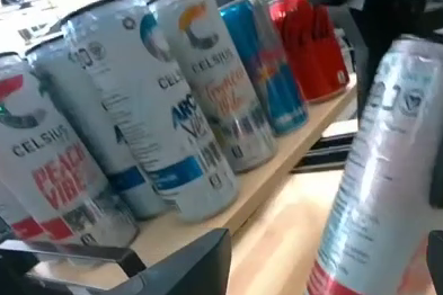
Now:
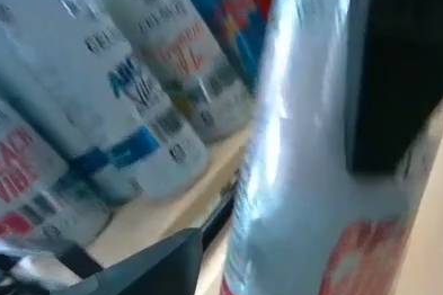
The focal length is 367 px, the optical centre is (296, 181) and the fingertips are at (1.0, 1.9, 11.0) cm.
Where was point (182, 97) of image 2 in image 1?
[218, 131]
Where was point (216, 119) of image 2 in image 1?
[245, 154]
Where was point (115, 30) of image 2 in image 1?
[179, 71]
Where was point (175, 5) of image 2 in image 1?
[226, 53]
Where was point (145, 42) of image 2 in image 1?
[196, 81]
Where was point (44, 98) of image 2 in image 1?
[101, 119]
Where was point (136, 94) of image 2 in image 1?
[191, 126]
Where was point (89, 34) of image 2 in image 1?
[161, 73]
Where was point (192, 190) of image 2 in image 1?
[223, 214]
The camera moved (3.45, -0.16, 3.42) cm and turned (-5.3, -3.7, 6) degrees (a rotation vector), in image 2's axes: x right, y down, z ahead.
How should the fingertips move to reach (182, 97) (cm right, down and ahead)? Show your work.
Match in image 1: (218, 131)
Lens distortion: small
Without the rotation = (218, 131) rotated by (5.3, 3.7, -6) degrees = (235, 104)
Shift in x = 235 - 182 = 53 px
Pixels from centre = 235 - 296 = -61 px
Depth = (focal length × move right - pixels from centre × move ahead) / shift = (367 × 3.45 - (-61) × 3.42) / 53 = (1266.15 - (-208.62)) / 53 = 1474.77 / 53 = 27.8 cm
Right of the camera = (x - centre x) × depth / focal length = (182 - 296) × 27.8 / 367 = -8.6 cm
Down from the camera = (y - centre y) × depth / focal length = (97 - 181) × 27.8 / 367 = -6.4 cm
Offset = (right, down, depth) - fingertips = (-8.6, -6.4, 27.8) - (1.0, 1.9, 11.0) = (-9.6, -8.3, 16.8) cm
Would the fingertips close on that exact spot? no
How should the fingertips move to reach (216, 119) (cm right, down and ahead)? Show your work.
Match in image 1: (245, 154)
Lens distortion: small
Without the rotation = (245, 154) rotated by (5.3, 3.7, -6) degrees = (264, 124)
Shift in x = 264 - 216 = 48 px
Pixels from centre = 264 - 296 = -32 px
Depth = (focal length × move right - pixels from centre × move ahead) / shift = (367 × 3.45 - (-32) × 3.42) / 48 = (1266.15 - (-109.44)) / 48 = 1375.59 / 48 = 28.7 cm
Right of the camera = (x - centre x) × depth / focal length = (216 - 296) × 28.7 / 367 = -6.3 cm
Down from the camera = (y - centre y) × depth / focal length = (119 - 181) × 28.7 / 367 = -4.8 cm
Offset = (right, down, depth) - fingertips = (-6.3, -4.8, 28.7) - (1.0, 1.9, 11.0) = (-7.3, -6.7, 17.7) cm
Would the fingertips close on that exact spot? no
